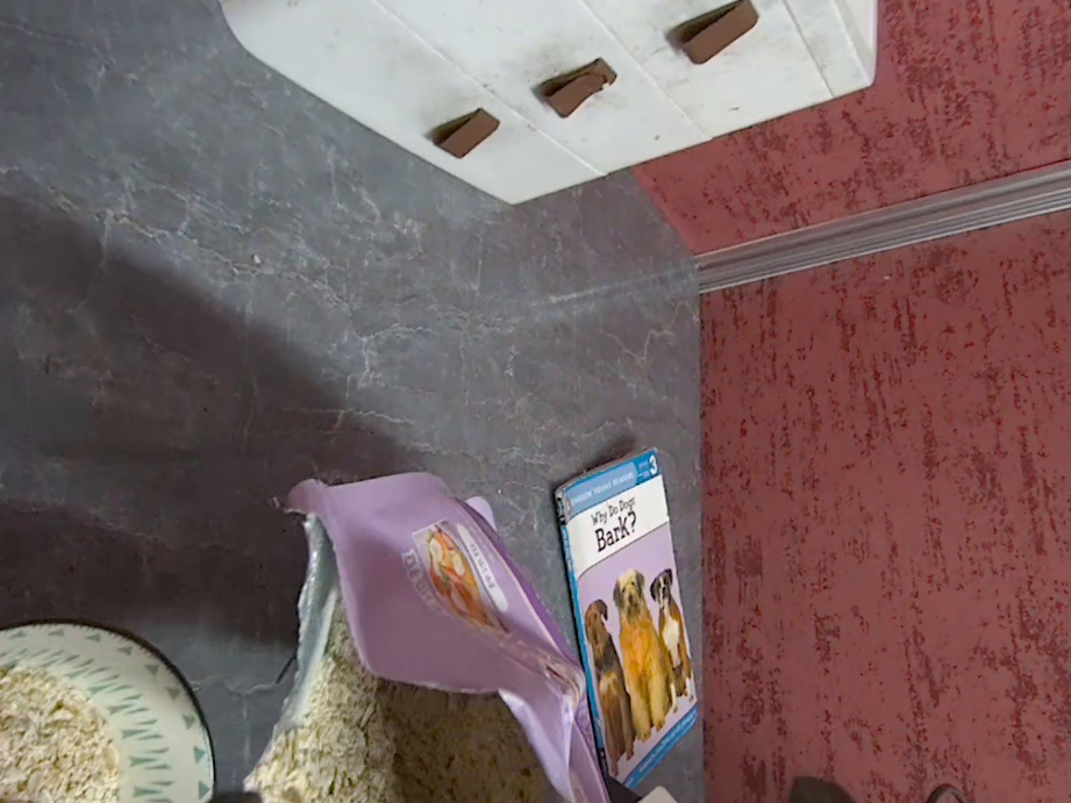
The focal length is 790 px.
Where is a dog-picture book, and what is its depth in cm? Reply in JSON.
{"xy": [622, 572], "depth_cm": 63.4}
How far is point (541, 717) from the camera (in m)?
0.171
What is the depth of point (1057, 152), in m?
0.777
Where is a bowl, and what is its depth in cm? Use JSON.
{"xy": [134, 688], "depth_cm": 24.6}
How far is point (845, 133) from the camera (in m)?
0.774
